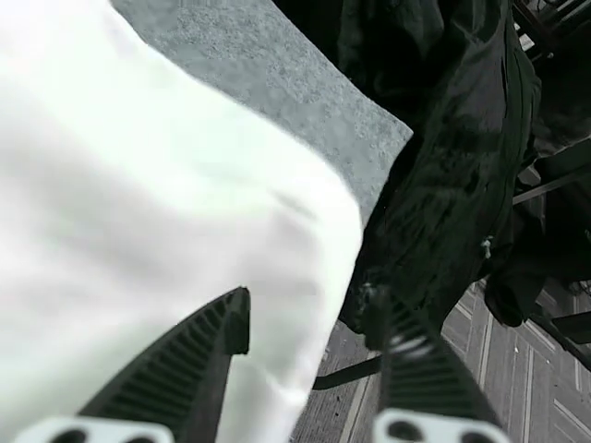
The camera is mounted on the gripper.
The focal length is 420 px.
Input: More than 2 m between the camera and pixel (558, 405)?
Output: nope
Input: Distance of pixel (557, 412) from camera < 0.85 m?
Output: nope
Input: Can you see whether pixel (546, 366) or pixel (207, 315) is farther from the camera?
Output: pixel (546, 366)
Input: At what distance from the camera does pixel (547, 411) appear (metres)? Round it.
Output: 1.2 m
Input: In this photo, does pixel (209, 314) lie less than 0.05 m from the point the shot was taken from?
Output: nope
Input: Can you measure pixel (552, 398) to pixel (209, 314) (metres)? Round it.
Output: 1.5 m
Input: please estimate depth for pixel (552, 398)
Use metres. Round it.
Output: 1.2 m
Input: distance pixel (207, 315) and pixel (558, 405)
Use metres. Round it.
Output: 1.5 m
